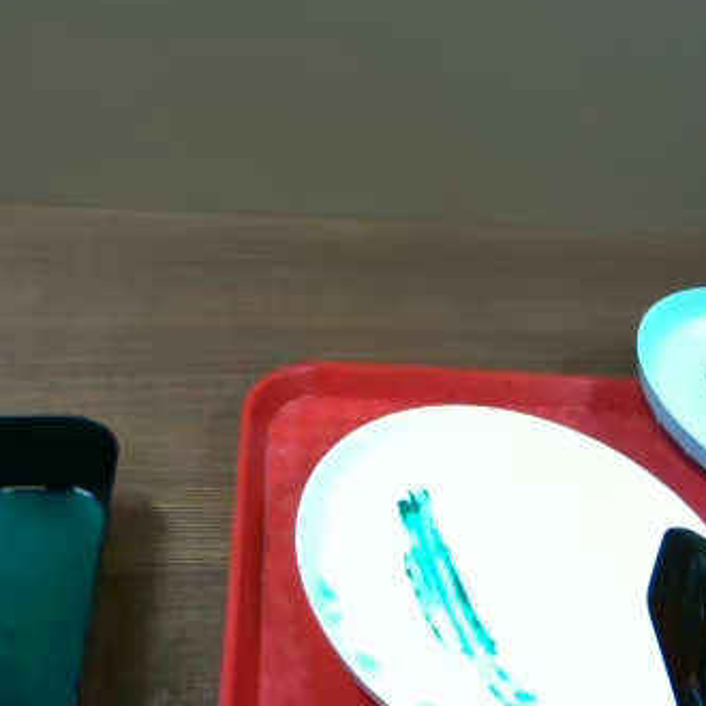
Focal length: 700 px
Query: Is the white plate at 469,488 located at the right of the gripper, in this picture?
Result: yes
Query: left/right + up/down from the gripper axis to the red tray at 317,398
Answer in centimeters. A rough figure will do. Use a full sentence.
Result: To line the gripper up with the red tray at 317,398 in its own frame, it should move 1 cm to the right and 14 cm down.
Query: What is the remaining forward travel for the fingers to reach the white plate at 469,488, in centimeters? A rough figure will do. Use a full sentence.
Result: In the pointing direction, the distance still to close between the jaws and the white plate at 469,488 is 20 cm.
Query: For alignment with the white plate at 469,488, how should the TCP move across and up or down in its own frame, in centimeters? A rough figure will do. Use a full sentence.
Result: The alignment correction needed for the white plate at 469,488 in the tool frame is 8 cm to the right and 15 cm down.
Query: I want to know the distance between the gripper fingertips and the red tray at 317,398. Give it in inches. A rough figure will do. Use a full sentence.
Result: The gap from the gripper tips to the red tray at 317,398 is around 12 in.
